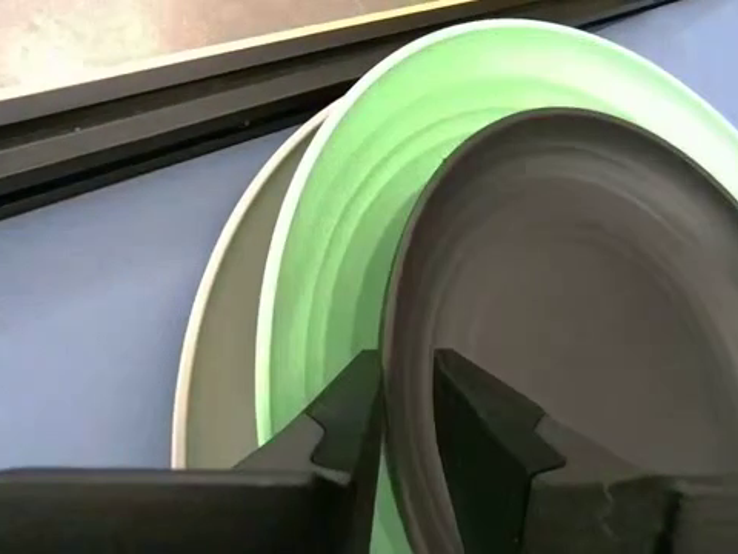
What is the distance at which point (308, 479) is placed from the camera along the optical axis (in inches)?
1.37

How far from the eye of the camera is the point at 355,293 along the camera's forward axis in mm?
140

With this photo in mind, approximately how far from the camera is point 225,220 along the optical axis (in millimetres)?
150

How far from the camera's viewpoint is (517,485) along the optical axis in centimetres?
6.3

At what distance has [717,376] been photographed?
18.5 cm

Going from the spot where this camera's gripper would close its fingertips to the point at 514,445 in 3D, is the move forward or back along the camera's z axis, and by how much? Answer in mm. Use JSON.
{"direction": "back", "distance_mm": 44}

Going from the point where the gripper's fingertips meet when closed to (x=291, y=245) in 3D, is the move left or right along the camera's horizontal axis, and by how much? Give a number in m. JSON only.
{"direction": "left", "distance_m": 0.026}

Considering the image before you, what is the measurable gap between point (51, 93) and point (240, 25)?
7.0 centimetres

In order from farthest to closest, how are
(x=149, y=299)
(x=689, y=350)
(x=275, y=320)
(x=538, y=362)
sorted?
(x=689, y=350) > (x=538, y=362) > (x=149, y=299) > (x=275, y=320)

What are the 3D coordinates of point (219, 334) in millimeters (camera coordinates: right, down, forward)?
(-38, 14, 124)

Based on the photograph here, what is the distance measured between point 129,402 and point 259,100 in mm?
94

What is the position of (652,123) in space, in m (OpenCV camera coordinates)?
(0.113, -0.061, 0.199)

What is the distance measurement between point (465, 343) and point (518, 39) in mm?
106

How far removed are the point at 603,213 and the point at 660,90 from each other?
6.1cm

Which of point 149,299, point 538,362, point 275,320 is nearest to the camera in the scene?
point 275,320

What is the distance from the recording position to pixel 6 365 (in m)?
0.12

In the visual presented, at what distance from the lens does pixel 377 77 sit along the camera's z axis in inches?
5.29

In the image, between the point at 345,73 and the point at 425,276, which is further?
the point at 345,73

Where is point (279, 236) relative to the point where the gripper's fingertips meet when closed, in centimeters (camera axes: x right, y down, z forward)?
(-2.8, -2.9, 0.0)

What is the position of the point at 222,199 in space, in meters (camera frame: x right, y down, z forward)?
(-0.045, -0.024, 0.152)

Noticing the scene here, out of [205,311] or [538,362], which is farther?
[538,362]

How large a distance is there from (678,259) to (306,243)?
149mm

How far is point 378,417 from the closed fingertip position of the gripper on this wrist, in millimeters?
27

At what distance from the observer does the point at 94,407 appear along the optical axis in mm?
121

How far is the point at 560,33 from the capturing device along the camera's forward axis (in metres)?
0.17

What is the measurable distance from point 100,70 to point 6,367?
8.9cm
